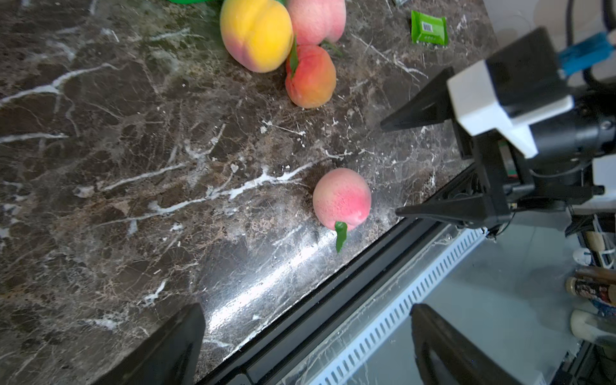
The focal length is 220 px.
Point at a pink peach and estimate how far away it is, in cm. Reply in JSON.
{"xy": [341, 195], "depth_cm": 25.2}
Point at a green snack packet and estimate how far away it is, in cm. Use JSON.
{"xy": [428, 28], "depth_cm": 40.1}
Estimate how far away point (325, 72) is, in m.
0.261
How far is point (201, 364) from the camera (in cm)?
25.2
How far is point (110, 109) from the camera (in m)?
0.236
